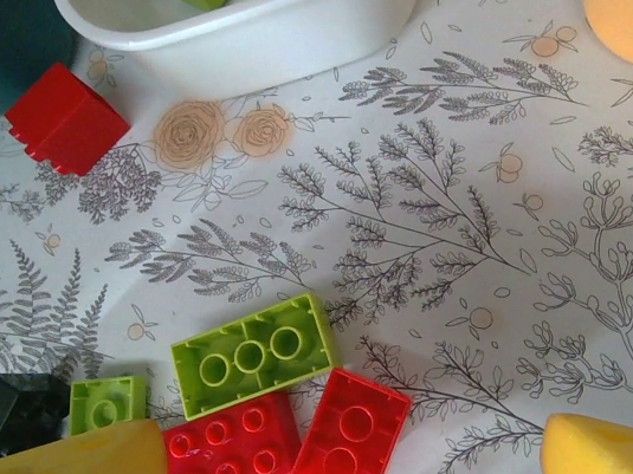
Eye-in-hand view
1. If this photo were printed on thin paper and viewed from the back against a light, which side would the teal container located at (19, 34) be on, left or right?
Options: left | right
right
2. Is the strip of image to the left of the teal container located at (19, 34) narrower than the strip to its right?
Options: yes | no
yes
